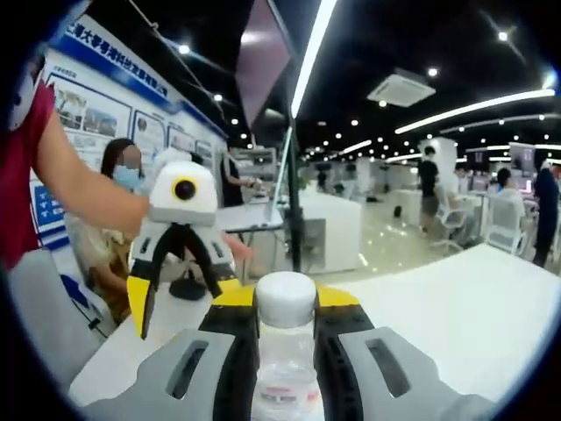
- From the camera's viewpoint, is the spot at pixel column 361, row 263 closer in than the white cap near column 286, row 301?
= no
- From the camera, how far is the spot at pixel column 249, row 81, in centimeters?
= 61
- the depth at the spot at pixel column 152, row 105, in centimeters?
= 163
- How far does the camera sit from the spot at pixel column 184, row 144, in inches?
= 104
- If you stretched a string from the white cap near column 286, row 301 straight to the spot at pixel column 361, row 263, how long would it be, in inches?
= 94
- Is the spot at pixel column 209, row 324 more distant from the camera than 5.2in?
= no
